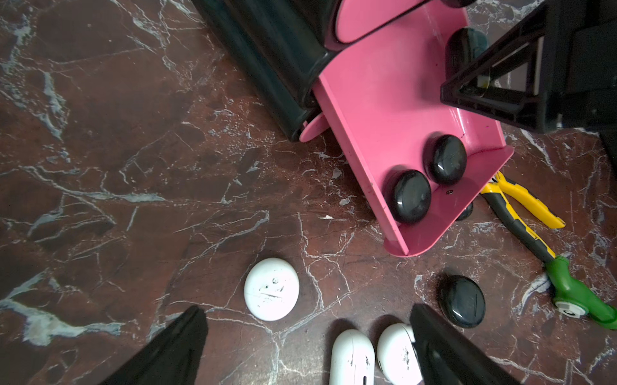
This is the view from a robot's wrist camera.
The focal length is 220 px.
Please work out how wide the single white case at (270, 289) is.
4.9 centimetres
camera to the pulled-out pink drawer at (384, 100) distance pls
20.7 centimetres
